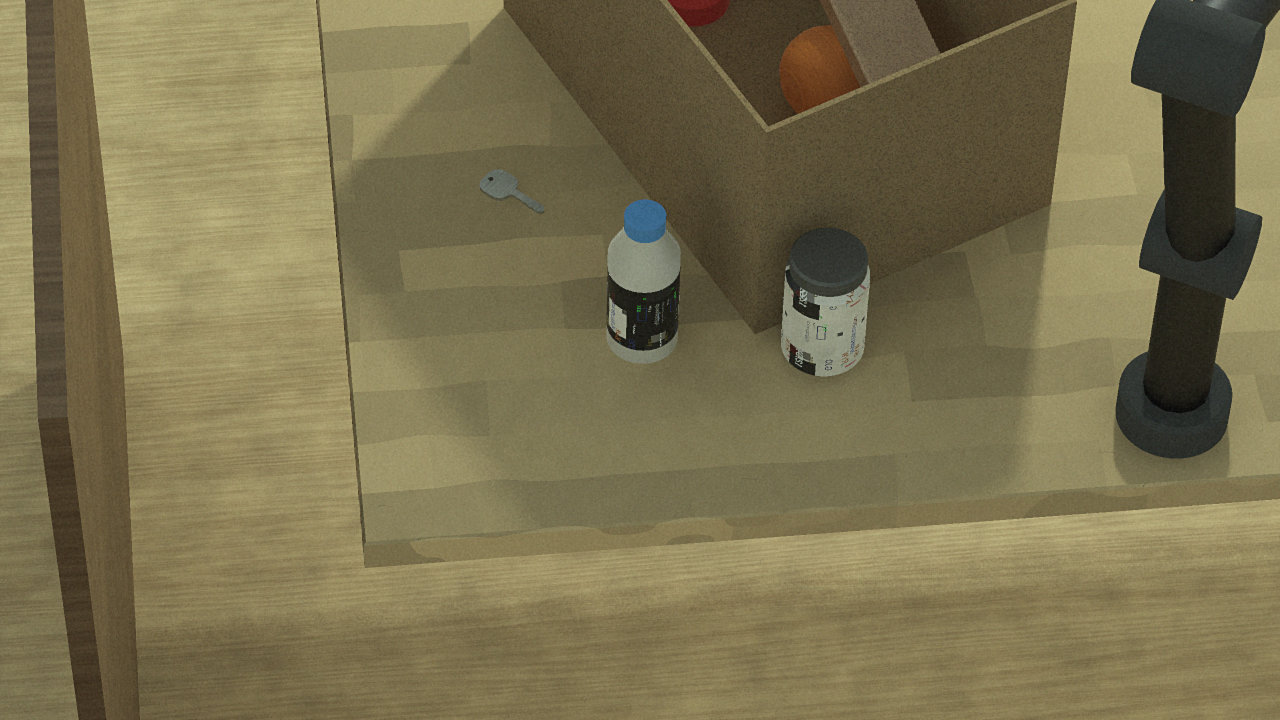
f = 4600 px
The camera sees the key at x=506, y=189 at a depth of 3.46 metres.
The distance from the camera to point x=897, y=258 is 3.40 metres.
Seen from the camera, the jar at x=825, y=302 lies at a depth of 3.28 metres.
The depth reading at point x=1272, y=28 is 3.58 metres.
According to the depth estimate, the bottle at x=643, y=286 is 3.29 metres from the camera.
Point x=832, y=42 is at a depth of 3.46 metres.
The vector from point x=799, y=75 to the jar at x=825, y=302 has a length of 0.25 metres.
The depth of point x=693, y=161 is 3.35 metres.
